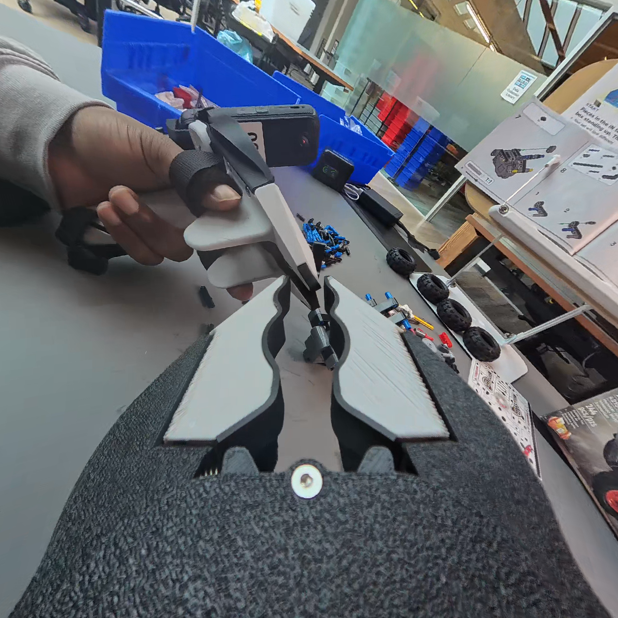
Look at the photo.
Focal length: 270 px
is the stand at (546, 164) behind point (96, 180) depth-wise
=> yes
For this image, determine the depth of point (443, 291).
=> 438 mm
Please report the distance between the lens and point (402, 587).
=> 40 mm
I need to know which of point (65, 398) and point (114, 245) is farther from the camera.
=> point (114, 245)
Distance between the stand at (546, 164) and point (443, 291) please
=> 203 mm
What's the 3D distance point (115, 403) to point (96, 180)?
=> 141 mm
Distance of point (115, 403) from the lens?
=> 158 mm
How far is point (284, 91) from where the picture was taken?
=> 533 mm
